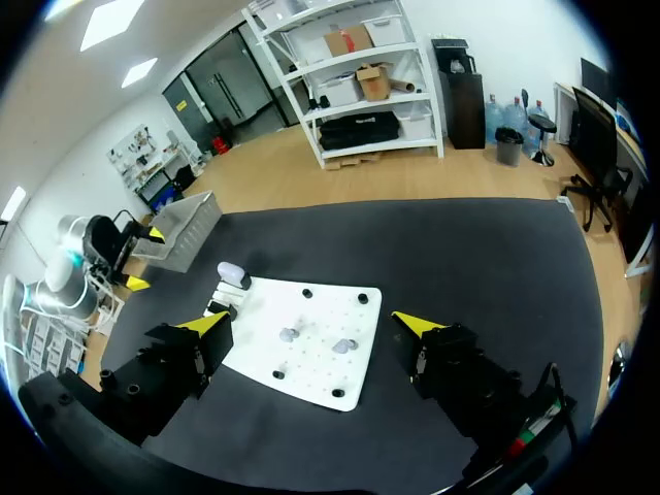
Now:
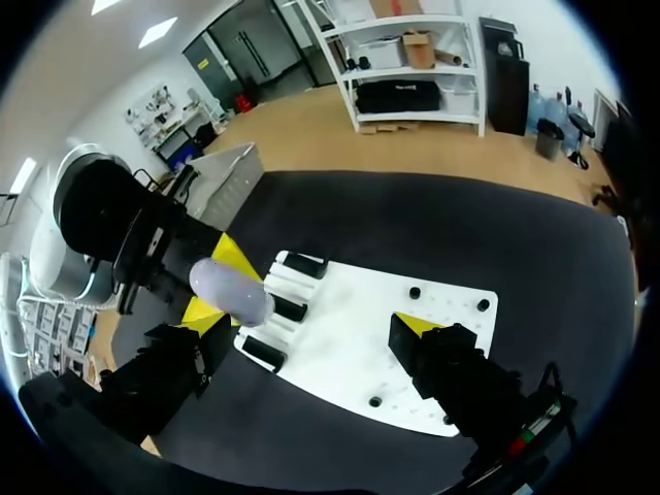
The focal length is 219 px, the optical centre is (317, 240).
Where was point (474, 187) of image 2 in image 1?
[376, 207]
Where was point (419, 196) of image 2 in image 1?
[326, 223]
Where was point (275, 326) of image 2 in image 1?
hidden
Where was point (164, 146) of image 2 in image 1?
[146, 188]
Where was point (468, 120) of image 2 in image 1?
[427, 143]
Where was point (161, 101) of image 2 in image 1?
[142, 142]
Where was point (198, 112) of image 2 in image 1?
[177, 155]
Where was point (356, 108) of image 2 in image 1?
[320, 146]
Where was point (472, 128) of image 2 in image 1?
[432, 150]
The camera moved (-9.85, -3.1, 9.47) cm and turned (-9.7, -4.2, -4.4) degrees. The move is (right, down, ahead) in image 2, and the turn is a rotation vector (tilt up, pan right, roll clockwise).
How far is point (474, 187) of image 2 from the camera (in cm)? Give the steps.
Same point in image 1: (376, 207)
Lens distortion: too large to triangulate
Depth ≈ 25.9 cm
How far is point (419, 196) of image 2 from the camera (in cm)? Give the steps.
Same point in image 1: (326, 223)
Lens distortion: too large to triangulate
Depth ≈ 29.1 cm
